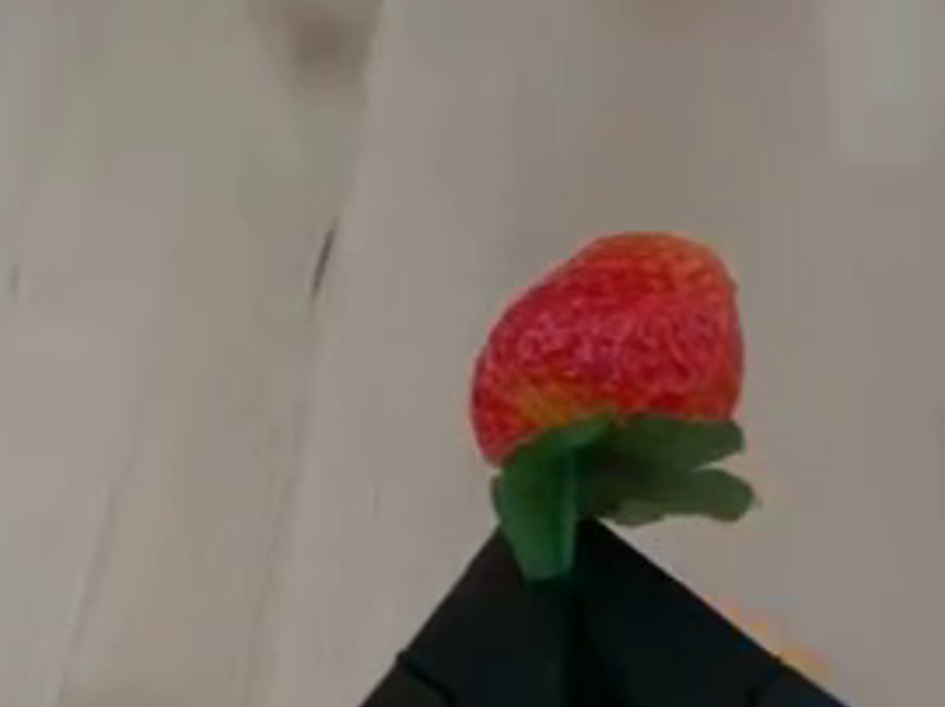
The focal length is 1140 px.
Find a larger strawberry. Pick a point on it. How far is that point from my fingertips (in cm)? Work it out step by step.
Where the fingertips would meet: at (562, 574), depth ≈ 10.9 cm
Larger strawberry: at (610, 369), depth ≈ 10.3 cm
Forward = object depth − fingertip depth = 10.3 − 10.9 = -0.6 cm
Right of the fingertips ≈ 0.4 cm
Down from the fingertips ≈ -2.0 cm
Distance = √(forward² + right² + down²) = √((-0.6)² + 0.4² + (-2.0)²) = 2.1 cm
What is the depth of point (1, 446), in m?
0.293
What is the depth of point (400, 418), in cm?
29.0
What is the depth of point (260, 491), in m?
0.281
